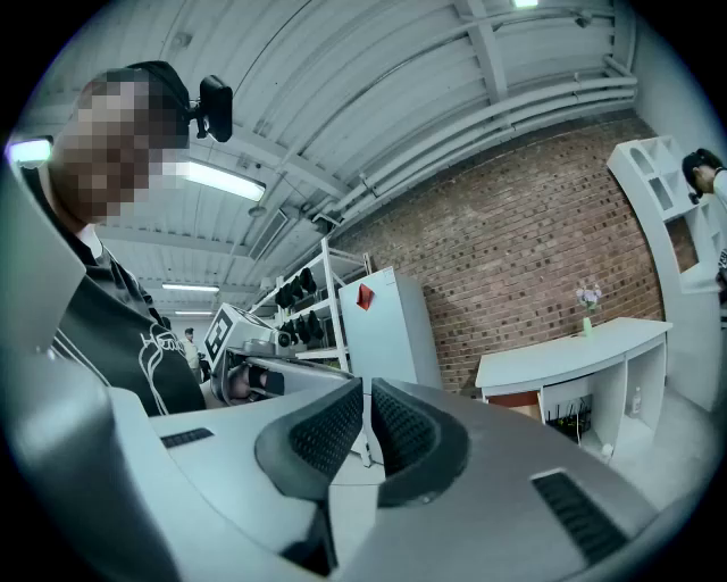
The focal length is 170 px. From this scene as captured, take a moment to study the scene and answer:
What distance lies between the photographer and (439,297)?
1547mm

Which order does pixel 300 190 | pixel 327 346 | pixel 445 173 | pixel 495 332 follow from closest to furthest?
pixel 495 332 < pixel 445 173 < pixel 300 190 < pixel 327 346

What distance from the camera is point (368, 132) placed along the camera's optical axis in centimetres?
140.0

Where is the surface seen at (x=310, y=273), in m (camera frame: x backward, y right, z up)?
(-1.608, -0.530, 0.166)

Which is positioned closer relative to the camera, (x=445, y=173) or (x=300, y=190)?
(x=445, y=173)

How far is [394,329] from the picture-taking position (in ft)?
3.639

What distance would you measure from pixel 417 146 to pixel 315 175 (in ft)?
3.546

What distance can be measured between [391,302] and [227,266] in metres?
3.687

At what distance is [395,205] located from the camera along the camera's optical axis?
6.215 ft

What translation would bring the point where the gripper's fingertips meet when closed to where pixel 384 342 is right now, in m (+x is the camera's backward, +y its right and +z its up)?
(-1.042, 0.139, -0.308)

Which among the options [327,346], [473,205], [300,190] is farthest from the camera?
[327,346]

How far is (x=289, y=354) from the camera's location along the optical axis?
20.6 centimetres

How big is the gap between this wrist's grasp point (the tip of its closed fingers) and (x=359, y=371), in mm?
1294

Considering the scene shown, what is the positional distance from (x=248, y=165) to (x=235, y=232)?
4.200 ft

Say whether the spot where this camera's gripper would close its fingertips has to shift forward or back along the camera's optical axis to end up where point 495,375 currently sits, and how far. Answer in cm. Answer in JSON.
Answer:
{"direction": "forward", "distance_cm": 69.6}

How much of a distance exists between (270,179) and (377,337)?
210.6 centimetres

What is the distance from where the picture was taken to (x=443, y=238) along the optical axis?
1.546 meters

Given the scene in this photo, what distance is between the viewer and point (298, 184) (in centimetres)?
185.4

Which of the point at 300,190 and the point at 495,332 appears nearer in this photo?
the point at 495,332

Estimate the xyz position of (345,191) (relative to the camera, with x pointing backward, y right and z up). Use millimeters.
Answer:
(-1949, -243, 1232)

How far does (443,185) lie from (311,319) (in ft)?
6.219

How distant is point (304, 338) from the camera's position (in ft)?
5.099

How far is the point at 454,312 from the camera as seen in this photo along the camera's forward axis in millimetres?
1448

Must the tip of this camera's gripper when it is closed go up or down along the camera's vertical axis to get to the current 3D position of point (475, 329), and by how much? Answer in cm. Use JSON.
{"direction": "down", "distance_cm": 28.4}

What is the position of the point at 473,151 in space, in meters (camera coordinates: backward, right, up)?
(-1.314, 1.121, 1.446)

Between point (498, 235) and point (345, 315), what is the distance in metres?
1.489

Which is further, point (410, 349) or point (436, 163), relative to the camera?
point (436, 163)
